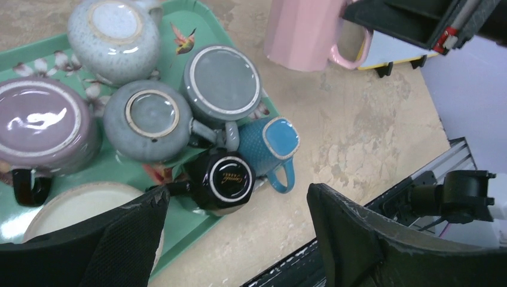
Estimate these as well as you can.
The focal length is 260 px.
<question>Sliding a ruler held flat across the picture from its bottom edge upward, which of the pink mug seen at x=305, y=22 or the blue mug seen at x=268, y=134 does the ruler reach first?
(1) the blue mug
(2) the pink mug</question>
<answer>1</answer>
<question>Plotting raw top-origin pixel (x, y) centers on a standard y-up chart, which point sits nearer the chart's bottom, the blue mug seen at x=268, y=134 or the pink mug seen at x=305, y=22?
(1) the blue mug
(2) the pink mug</question>
<answer>2</answer>
